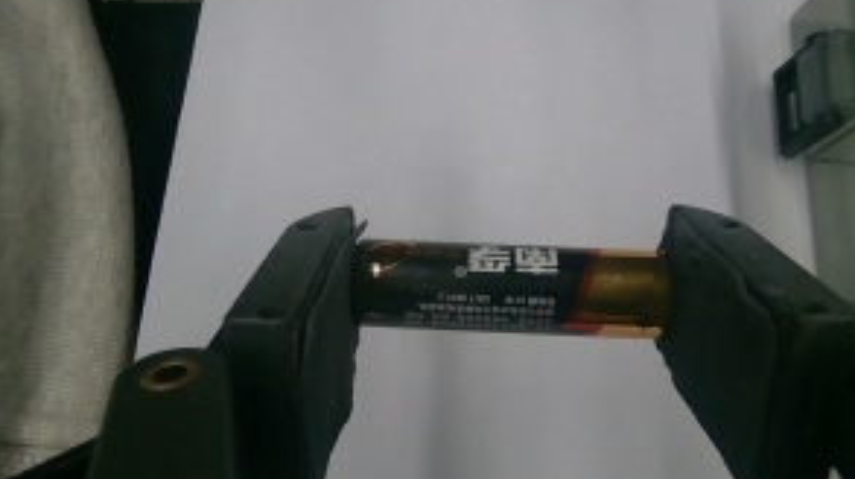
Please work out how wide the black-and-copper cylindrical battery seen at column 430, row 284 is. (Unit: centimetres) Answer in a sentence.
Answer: A grasp on the black-and-copper cylindrical battery seen at column 430, row 284 requires a jaw opening of about 1.1 centimetres.
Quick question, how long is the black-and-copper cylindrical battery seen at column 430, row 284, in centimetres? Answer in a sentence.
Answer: The maximum extent of the black-and-copper cylindrical battery seen at column 430, row 284 is roughly 4.2 centimetres.
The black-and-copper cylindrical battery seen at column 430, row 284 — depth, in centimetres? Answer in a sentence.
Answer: The black-and-copper cylindrical battery seen at column 430, row 284 has a depth from the camera of 8.5 centimetres.
